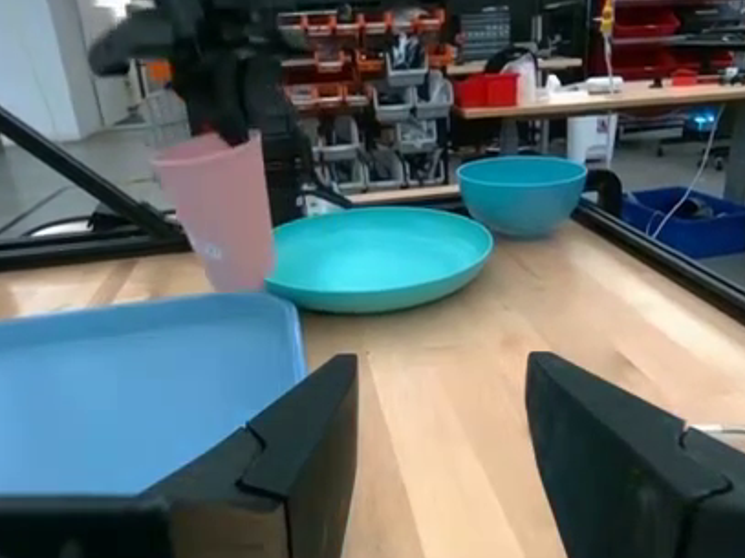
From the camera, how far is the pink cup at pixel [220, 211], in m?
about 0.436 m
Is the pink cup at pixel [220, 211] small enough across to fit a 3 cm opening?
no
